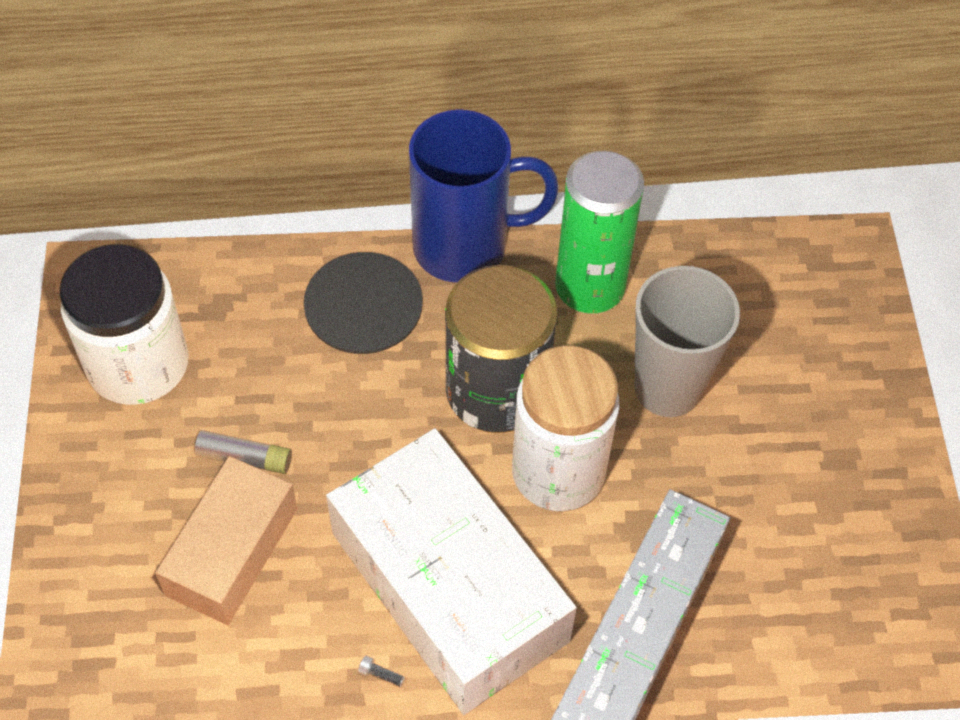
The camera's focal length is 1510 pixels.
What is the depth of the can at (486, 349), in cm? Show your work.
Real span ≈ 7.0 cm
Edges: (445, 349), (549, 349)
Span in pixels = 549 - 445 = 104 px
Distance from the camera = focal length * real span / span in pixels = 1510 * 7.0 / 104 = 101.6 cm
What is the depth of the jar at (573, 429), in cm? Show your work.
Real span ≈ 6.3 cm
Edges: (515, 419), (612, 437)
Span in pixels = sqrt((612 - 515)^2 + (437 - 419)^2) = 99 px
Distance from the camera = focal length * real span / span in pixels = 1510 * 6.3 / 99 = 96.1 cm
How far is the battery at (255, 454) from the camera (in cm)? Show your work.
Real span ≈ 6.8 cm
Edges: (196, 441), (290, 462)
Span in pixels = sqrt((290 - 196)^2 + (462 - 441)^2) = 96 px
Distance from the camera = focal length * real span / span in pixels = 1510 * 6.8 / 96 = 107.0 cm
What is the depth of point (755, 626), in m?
1.002
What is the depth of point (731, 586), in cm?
101.7
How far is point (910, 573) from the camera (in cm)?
102.4
